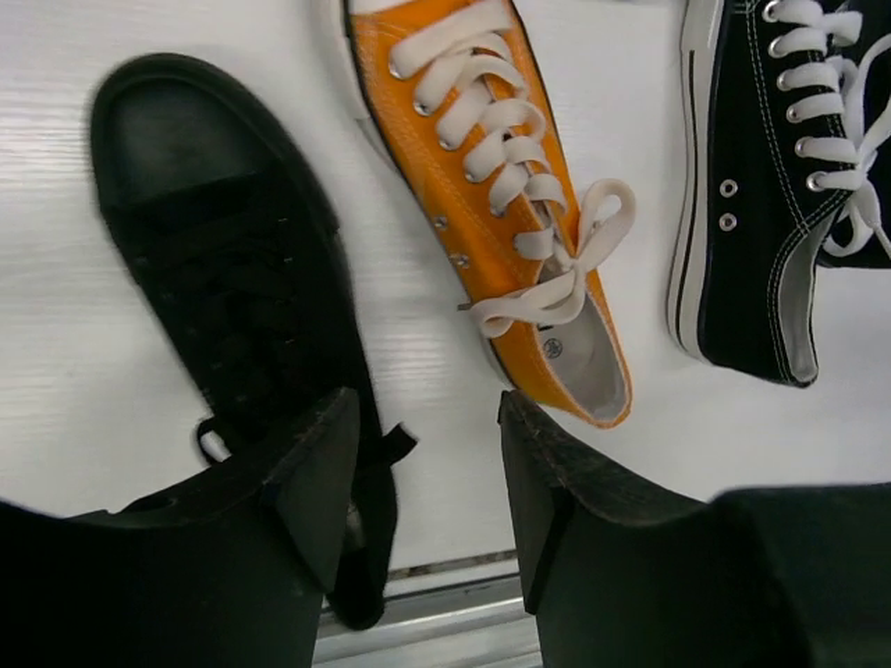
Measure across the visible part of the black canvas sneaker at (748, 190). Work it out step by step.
True size ≈ 8.1 cm
Edges: (687, 187), (849, 195)
Size in the image = √((849 − 687)² + (195 − 187)²) = 162 px
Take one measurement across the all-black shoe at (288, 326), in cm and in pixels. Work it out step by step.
True size ≈ 7.4 cm
Edges: (188, 369), (351, 300)
Size in the image = √((351 − 188)² + (369 − 300)²) = 177 px
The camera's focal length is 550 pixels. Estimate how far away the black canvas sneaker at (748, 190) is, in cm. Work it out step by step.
Distance = focal length × true size / size in the image = 550 × 8.1 / 162 = 27.5 cm
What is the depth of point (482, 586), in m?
0.345
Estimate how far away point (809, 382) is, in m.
0.278
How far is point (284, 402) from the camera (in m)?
0.209
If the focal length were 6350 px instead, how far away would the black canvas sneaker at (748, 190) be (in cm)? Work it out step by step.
Distance = focal length × true size / size in the image = 6350 × 8.1 / 162 = 317.5 cm
